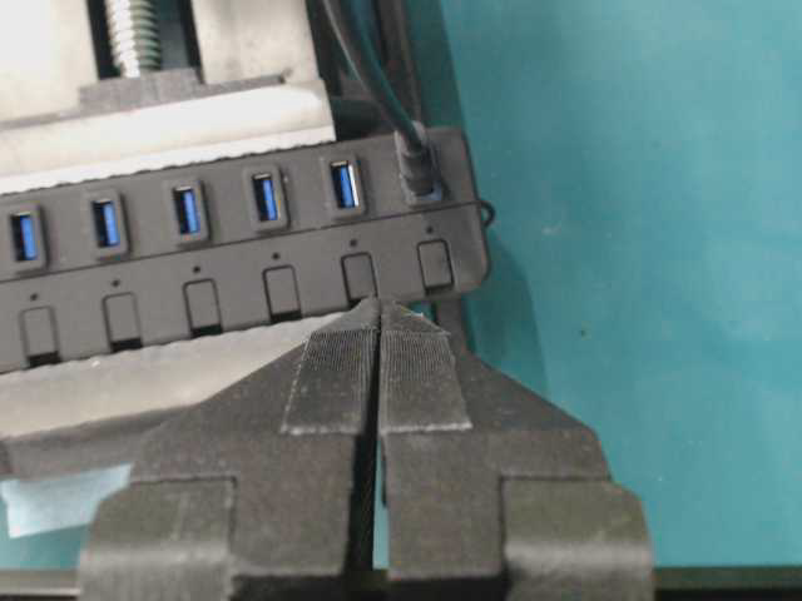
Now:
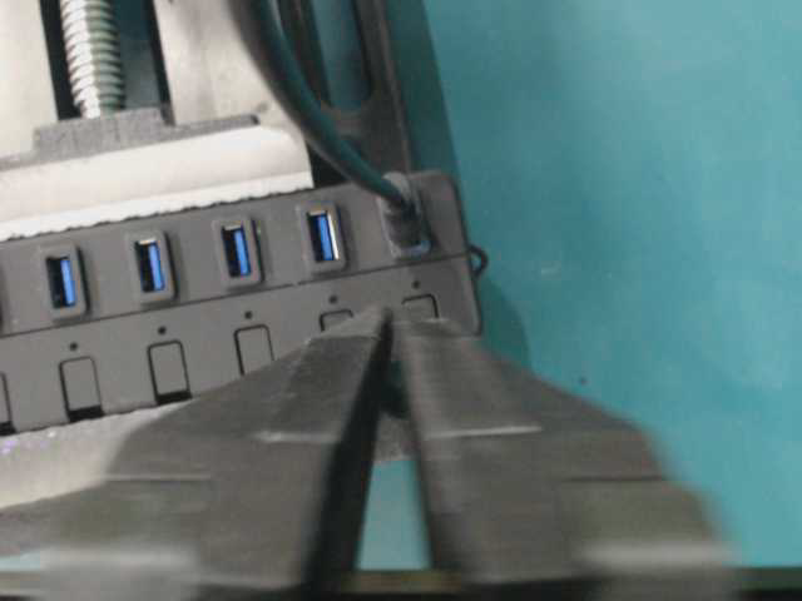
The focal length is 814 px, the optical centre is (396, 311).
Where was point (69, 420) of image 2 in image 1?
[111, 350]
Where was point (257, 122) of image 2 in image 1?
[284, 81]
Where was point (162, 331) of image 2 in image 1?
[196, 270]
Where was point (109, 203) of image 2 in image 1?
[149, 153]
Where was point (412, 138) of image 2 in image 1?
[424, 105]
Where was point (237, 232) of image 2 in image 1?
[266, 180]
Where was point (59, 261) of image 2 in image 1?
[103, 205]
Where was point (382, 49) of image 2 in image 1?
[397, 21]
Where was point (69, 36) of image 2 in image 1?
[110, 4]
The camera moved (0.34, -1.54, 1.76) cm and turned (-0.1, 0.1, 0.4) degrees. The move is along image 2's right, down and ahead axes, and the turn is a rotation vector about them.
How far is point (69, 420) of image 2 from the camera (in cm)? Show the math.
Same point in image 1: (111, 350)
Lens distortion: small
Without the rotation = (111, 350) rotated by (0.1, -0.1, -0.4) degrees = (110, 351)
Shift in y = 351 − 420 = -69 px
Pixels from centre = 351 − 311 = 40 px
Depth = (focal length × move down − pixels from centre × move ahead) ÷ shift = (814 × (-1.54) − 40 × 1.76) ÷ (-69) = (-1253.56 − 70.4) ÷ (-69) = -1323.96 ÷ (-69) = 19.2 cm
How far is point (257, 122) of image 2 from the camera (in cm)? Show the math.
Same point in image 1: (284, 81)
Lens distortion: small
Without the rotation = (284, 81) rotated by (0.1, -0.1, -0.4) degrees = (281, 80)
Shift in y = 80 − 122 = -42 px
Pixels from centre = 80 − 311 = -231 px
Depth = (focal length × move down − pixels from centre × move ahead) ÷ shift = (814 × (-1.54) − (-231) × 1.76) ÷ (-42) = (-1253.56 − (-406.56)) ÷ (-42) = -847 ÷ (-42) = 20.2 cm
